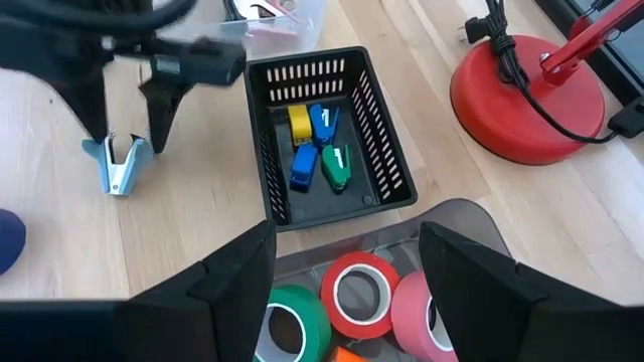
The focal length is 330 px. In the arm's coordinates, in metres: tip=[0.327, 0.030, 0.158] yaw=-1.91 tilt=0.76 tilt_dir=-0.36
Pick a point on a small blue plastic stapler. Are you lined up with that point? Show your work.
Small blue plastic stapler: pixel (303, 167)
Going straight down, the gripper lands at: (330, 281)
Offset right in the image ~ -0.022 m
Offset up in the image ~ 0.095 m
Image right, in the arm's axes = (cos(yaw), sin(yaw)) = (cos(-1.91), sin(-1.91)) = (-0.333, -0.943)
Image up, in the arm's axes = (-sin(yaw), cos(yaw)) = (0.943, -0.333)
Move = offset right * image right + offset up * image up = -0.022 * (-0.333, -0.943) + 0.095 * (0.943, -0.333) = (0.097, -0.011) m
Goal = tip + move = (0.327, 0.030) + (0.097, -0.011) = (0.424, 0.019) m
Length of the move = sqrt(0.097**2 + (-0.011)**2) = 0.098 m
Lined up (within 0.02 m)? 0.098 >= 0.02, so no
